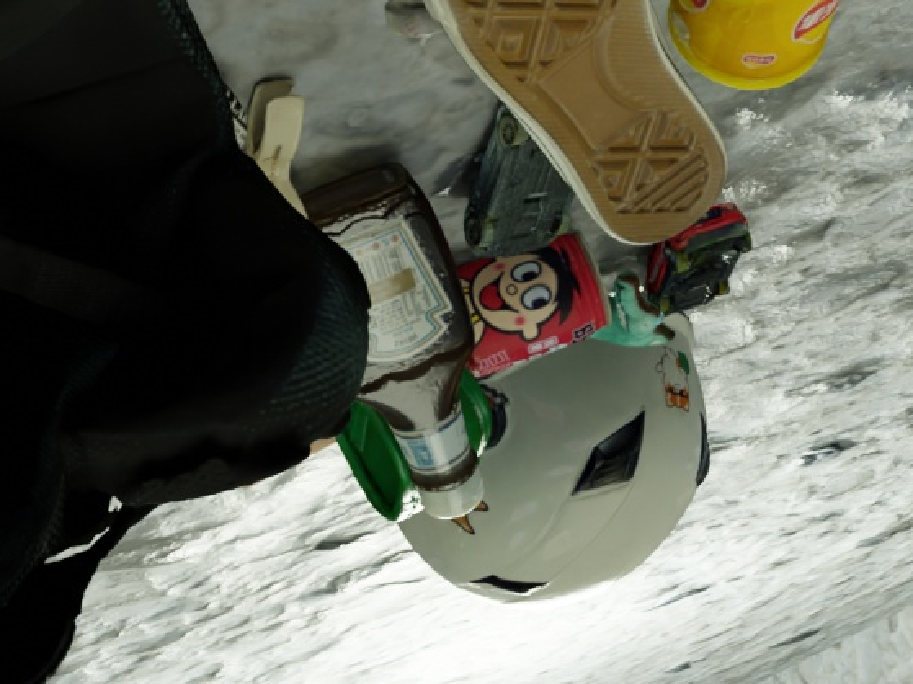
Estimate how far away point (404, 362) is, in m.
0.757
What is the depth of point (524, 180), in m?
0.750
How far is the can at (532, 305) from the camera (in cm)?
88.2
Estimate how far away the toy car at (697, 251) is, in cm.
92.7
